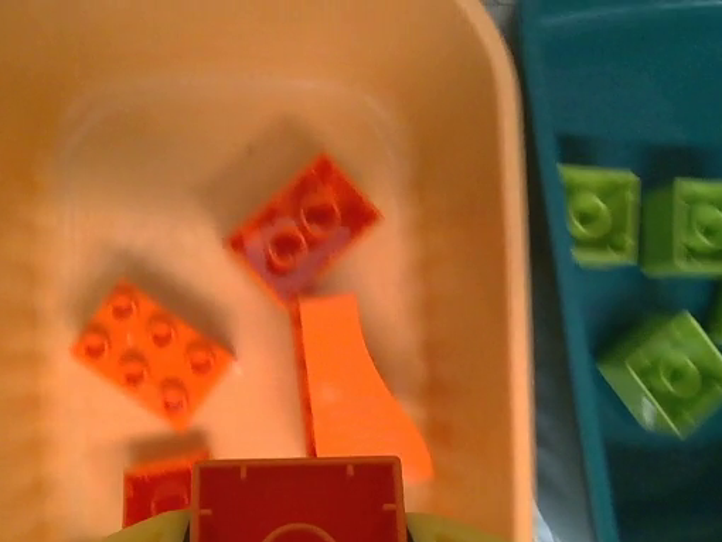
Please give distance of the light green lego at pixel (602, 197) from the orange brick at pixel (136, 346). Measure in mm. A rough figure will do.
175 millimeters.
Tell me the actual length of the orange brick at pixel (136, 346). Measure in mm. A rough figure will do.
46 millimeters.
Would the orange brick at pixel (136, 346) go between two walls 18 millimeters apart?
No.
